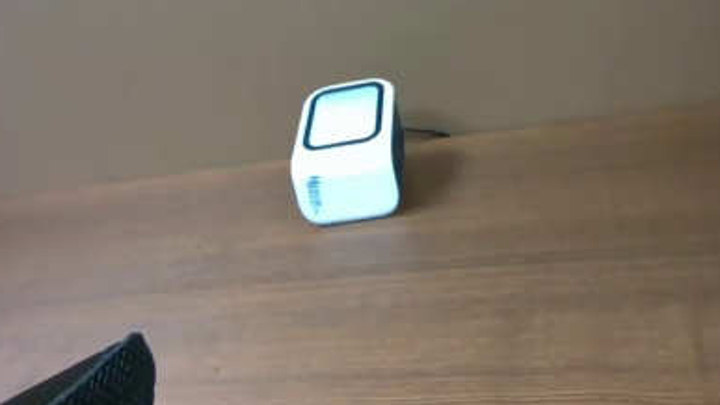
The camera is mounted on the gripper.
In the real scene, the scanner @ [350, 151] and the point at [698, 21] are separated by 35 cm, point to point.
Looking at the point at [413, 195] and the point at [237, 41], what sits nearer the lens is the point at [413, 195].
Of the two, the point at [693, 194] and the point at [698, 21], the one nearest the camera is the point at [693, 194].
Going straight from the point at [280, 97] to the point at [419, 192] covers 21 cm.
